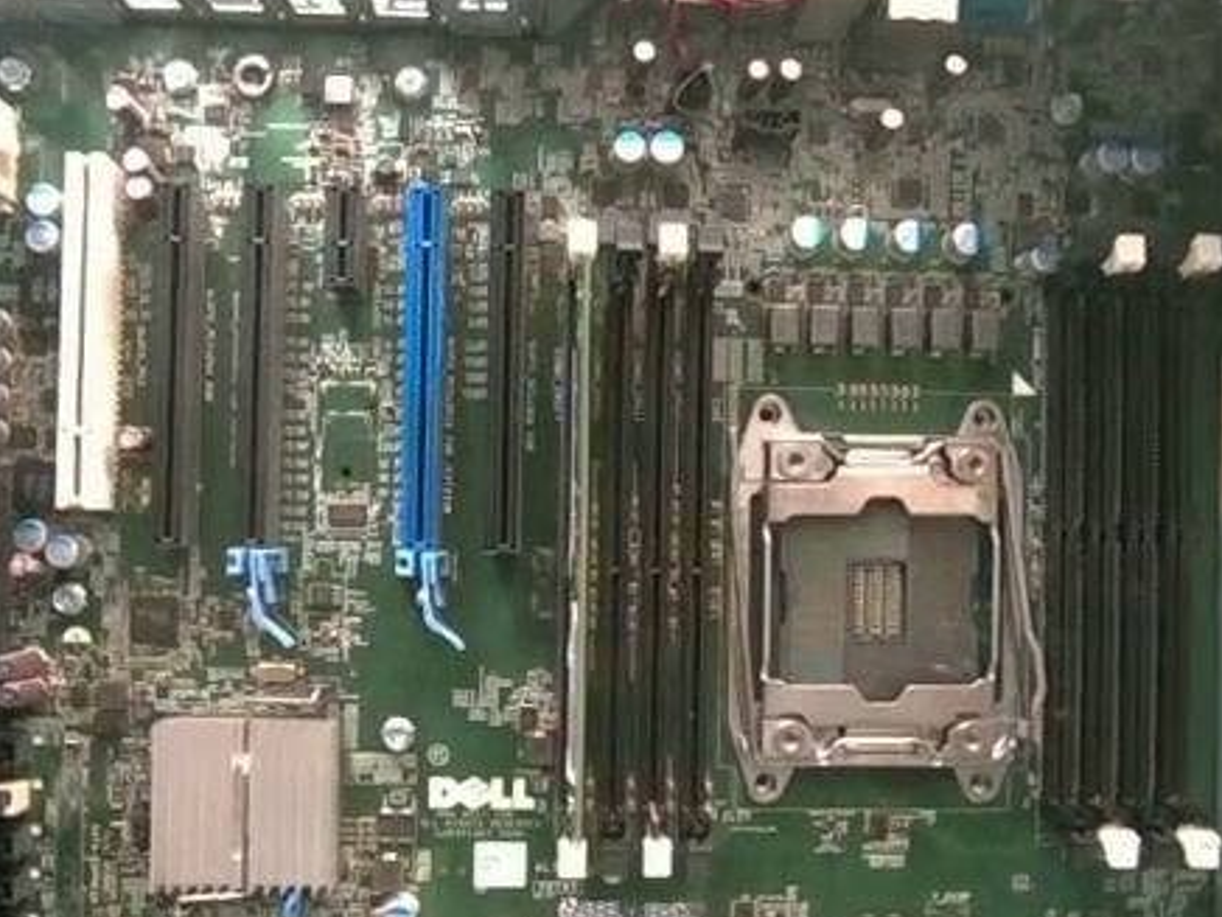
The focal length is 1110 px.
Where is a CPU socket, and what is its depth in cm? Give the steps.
Position in the image: (873, 609)
Edges: (878, 436), (878, 766)
Span in pixels = 766 - 436 = 330 px
Physical span: about 8.4 cm
Depth = focal length * physical span / span in pixels = 1110 * 8.4 / 330 = 28.3 cm
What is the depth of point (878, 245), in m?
0.28
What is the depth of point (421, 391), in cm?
27.3
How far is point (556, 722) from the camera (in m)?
0.28
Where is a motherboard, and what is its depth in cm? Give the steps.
Position in the image: (587, 478)
Edges: (12, 546), (1209, 546)
Span in pixels = 1209 - 12 = 1197 px
Physical span: about 30.3 cm
Depth = focal length * physical span / span in pixels = 1110 * 30.3 / 1197 = 28.1 cm
